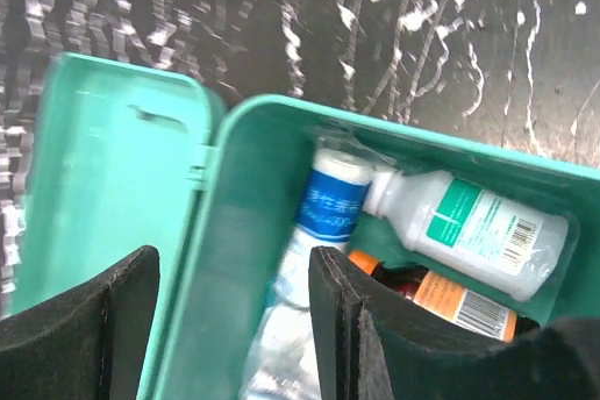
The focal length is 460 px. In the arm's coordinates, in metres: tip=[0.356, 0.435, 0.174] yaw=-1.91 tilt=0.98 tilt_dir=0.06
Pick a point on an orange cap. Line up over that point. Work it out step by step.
Orange cap: at (364, 256)
Spot straight below the gripper: (329, 235)
Gap right in the image ≈ 0.008 m
Gap up in the image ≈ -0.014 m
Image right, in the arm's axes = (cos(yaw), sin(yaw)) = (cos(-1.91), sin(-1.91)) = (-0.333, -0.943)
Image up, in the arm's axes = (-sin(yaw), cos(yaw)) = (0.943, -0.333)
Move = gap right × image right + gap up × image up = 0.008 × (-0.333, -0.943) + (-0.014) × (0.943, -0.333) = (-0.016, -0.003) m
Goal = tip + move = (0.356, 0.435) + (-0.016, -0.003) = (0.340, 0.432) m
Length of the move = √((-0.016)² + (-0.003)²) = 0.016 m
Already lined up (within 0.02 m)? 0.016 < 0.02, so yes
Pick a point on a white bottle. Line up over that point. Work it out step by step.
White bottle: at (487, 236)
Spot straight below the gripper: (329, 235)
Gap right in the image ≈ 0.071 m
Gap up in the image ≈ 0.001 m
Image right, in the arm's axes = (cos(yaw), sin(yaw)) = (cos(-1.91), sin(-1.91)) = (-0.333, -0.943)
Image up, in the arm's axes = (-sin(yaw), cos(yaw)) = (0.943, -0.333)
Move = gap right × image right + gap up × image up = 0.071 × (-0.333, -0.943) + 0.001 × (0.943, -0.333) = (-0.023, -0.067) m
Goal = tip + move = (0.356, 0.435) + (-0.023, -0.067) = (0.333, 0.368) m
Length of the move = √((-0.023)² + (-0.067)²) = 0.071 m
Already lined up (within 0.02 m)? 0.071 ≥ 0.02, so no
